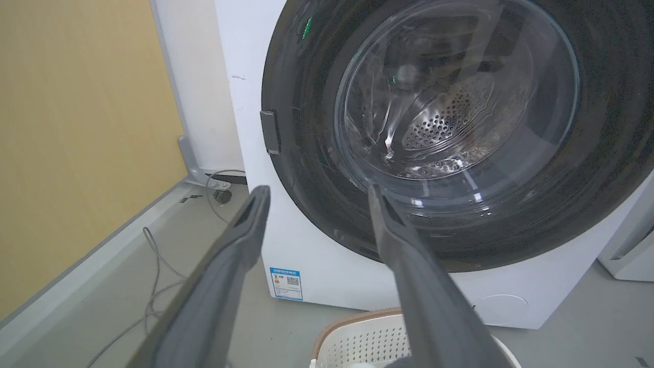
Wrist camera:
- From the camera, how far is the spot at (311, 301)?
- 58.0 cm from the camera.
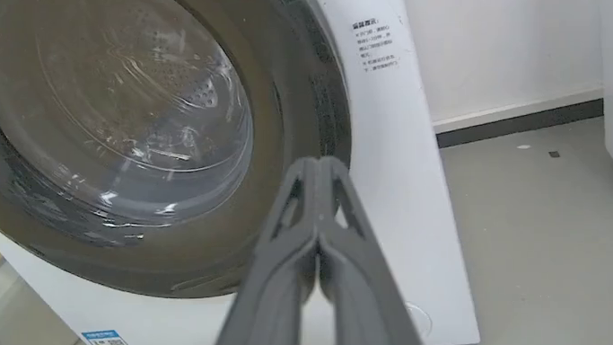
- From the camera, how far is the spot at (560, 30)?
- 80.8 cm from the camera.
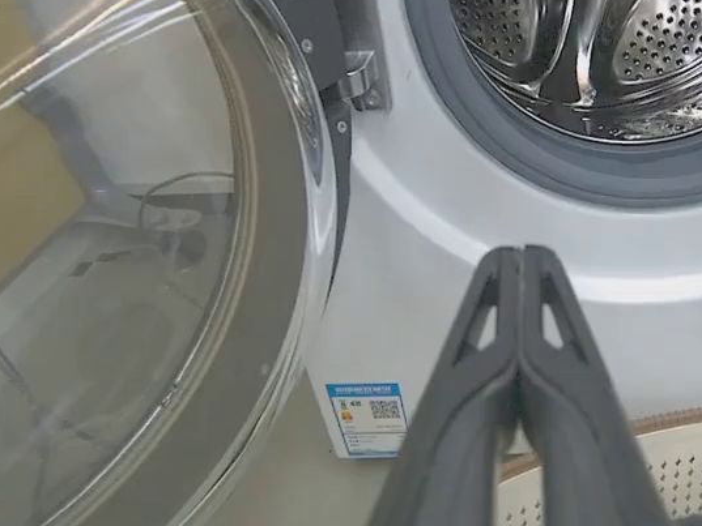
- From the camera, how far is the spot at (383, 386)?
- 59.7 cm from the camera.
